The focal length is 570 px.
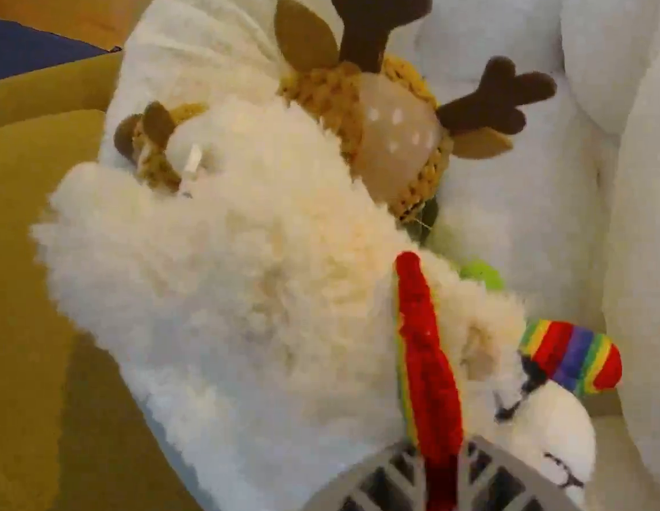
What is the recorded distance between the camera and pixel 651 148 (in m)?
0.23

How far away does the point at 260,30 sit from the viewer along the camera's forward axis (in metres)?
0.34

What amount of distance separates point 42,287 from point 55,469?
0.501 feet

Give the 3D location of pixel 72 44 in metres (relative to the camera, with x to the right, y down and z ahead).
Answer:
(-1.032, -0.835, 2.287)

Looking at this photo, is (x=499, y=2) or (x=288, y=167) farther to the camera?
(x=499, y=2)

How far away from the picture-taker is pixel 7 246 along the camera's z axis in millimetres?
460

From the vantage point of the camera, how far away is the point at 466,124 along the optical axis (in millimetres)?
251

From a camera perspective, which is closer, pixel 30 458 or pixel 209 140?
pixel 209 140

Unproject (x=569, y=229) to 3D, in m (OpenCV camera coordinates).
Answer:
(0.163, -0.020, 0.369)

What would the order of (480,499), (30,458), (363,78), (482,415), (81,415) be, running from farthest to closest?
(81,415) → (30,458) → (363,78) → (482,415) → (480,499)

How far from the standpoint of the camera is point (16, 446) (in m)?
0.33

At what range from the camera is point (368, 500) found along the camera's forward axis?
3.44 inches

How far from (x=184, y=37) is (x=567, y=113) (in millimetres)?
274

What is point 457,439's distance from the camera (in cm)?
10.4

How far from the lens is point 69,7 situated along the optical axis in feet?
8.73

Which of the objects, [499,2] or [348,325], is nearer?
[348,325]

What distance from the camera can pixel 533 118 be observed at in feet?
1.35

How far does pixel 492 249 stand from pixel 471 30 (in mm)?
156

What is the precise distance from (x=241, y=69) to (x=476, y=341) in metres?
0.26

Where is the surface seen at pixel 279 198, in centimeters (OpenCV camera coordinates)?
(-1.3, -1.4, 14.2)

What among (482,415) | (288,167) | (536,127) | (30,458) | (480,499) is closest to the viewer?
(480,499)

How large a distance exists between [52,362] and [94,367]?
28 mm

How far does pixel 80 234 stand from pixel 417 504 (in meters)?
0.11
